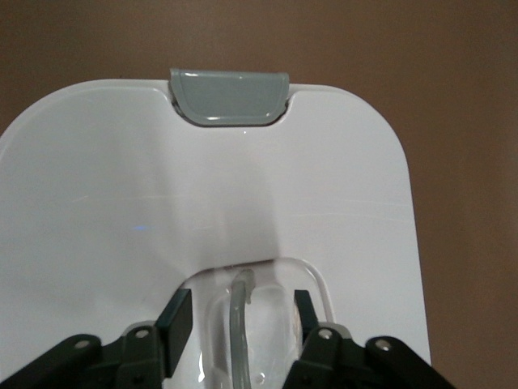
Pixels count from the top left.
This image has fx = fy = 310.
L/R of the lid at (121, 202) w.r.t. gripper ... Left.
